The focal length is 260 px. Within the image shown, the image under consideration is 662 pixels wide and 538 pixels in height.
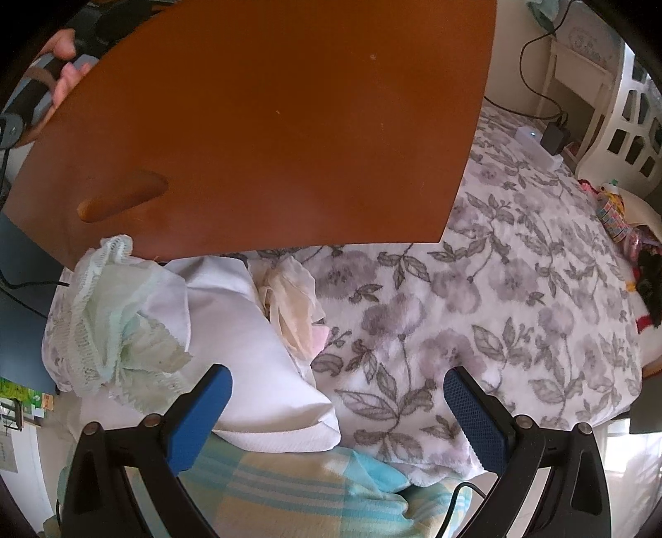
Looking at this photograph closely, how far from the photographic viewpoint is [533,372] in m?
0.203

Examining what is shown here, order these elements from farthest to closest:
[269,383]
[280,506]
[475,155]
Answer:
[475,155] > [269,383] > [280,506]

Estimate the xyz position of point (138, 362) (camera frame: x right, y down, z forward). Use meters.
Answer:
(-0.119, 0.043, 0.115)

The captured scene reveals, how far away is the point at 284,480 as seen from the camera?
0.123m

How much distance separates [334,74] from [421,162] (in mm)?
52

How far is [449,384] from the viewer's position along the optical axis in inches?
3.93

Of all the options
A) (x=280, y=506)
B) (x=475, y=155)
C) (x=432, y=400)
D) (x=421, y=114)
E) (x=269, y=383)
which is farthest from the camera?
(x=475, y=155)

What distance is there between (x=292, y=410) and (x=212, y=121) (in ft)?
0.591

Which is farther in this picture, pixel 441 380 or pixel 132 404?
pixel 441 380

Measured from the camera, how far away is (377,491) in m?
0.140

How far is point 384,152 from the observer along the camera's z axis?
9.1cm

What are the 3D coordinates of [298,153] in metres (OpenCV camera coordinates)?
(-0.015, -0.056, 0.092)

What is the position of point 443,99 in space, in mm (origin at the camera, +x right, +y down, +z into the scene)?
(38, -68, 65)

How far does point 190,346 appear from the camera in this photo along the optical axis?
0.149 meters

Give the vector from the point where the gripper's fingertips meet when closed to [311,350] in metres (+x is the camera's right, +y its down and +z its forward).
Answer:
(-0.023, 0.019, 0.102)

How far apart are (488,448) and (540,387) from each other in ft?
0.730

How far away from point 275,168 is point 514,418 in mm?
135

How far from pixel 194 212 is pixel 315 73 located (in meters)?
0.098

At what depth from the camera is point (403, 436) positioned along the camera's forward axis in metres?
0.183

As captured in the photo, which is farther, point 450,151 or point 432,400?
point 432,400

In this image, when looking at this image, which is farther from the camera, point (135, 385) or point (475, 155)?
point (475, 155)

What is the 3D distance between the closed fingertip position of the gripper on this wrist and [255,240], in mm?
86

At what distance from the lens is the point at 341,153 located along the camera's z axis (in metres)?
0.092

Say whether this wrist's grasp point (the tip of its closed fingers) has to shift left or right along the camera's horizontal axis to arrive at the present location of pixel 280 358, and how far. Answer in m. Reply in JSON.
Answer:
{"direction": "left", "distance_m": 0.042}

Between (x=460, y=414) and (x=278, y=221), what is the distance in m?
0.130

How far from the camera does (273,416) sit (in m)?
0.155

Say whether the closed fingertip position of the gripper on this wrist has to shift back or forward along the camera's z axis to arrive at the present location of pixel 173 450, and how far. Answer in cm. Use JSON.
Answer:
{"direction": "back", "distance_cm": 7.5}
